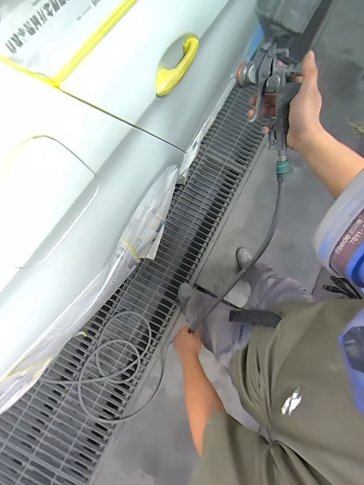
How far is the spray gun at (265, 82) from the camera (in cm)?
37.0
